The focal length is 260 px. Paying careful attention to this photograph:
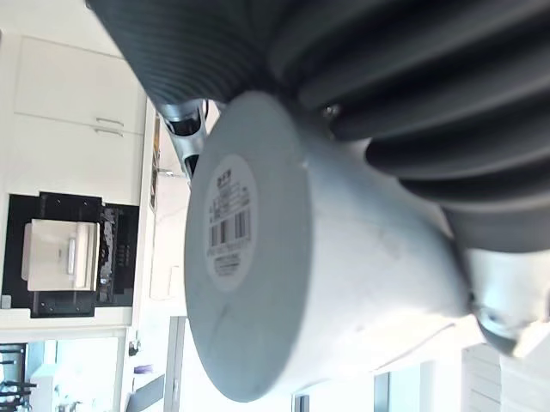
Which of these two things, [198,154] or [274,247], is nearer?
[274,247]

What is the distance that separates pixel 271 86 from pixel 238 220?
1.49 inches

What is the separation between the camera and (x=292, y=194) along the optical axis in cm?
6.2

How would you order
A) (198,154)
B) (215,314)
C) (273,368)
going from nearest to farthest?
(273,368)
(215,314)
(198,154)

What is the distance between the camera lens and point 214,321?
85 mm

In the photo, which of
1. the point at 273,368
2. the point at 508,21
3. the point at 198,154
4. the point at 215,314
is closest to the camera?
the point at 508,21

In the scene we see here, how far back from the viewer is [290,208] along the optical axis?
0.205 feet

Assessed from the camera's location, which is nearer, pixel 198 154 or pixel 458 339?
pixel 458 339

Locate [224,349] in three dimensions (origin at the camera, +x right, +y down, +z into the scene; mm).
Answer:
(-18, 41, 78)

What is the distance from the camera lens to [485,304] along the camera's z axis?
69 mm

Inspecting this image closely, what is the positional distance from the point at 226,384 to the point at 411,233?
67 millimetres

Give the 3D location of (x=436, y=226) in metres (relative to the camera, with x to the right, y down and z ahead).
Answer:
(0.040, 0.003, 0.069)

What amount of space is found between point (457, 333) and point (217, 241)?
0.254 ft

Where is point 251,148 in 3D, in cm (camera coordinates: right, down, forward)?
(-1.0, -1.8, 7.3)

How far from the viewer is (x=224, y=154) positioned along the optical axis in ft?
0.272

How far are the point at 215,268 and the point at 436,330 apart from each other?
68 mm

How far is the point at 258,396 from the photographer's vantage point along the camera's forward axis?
0.065 metres

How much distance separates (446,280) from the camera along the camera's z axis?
6.9 centimetres

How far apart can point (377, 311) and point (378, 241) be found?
0.017 meters

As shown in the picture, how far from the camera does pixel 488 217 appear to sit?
57 millimetres

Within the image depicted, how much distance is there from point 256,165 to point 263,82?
0.85 inches

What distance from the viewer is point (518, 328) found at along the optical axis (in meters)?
0.067

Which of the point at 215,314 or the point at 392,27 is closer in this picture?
the point at 392,27
